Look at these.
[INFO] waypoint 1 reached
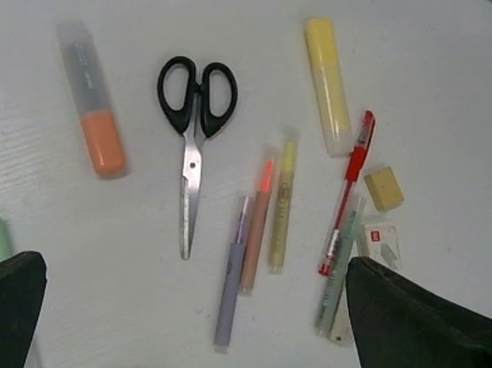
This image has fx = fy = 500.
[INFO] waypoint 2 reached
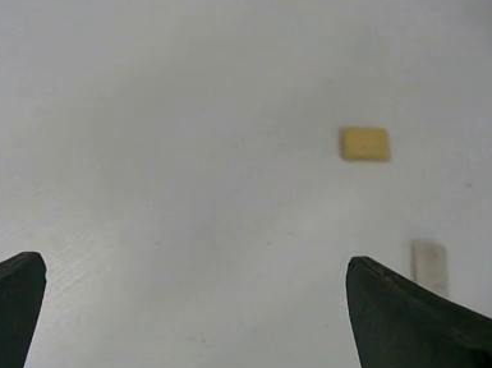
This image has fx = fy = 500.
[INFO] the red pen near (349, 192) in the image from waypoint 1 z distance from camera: 0.415 metres.
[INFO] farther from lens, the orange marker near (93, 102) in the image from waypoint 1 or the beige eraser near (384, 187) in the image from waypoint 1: The beige eraser.
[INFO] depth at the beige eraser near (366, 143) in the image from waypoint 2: 0.362 metres.
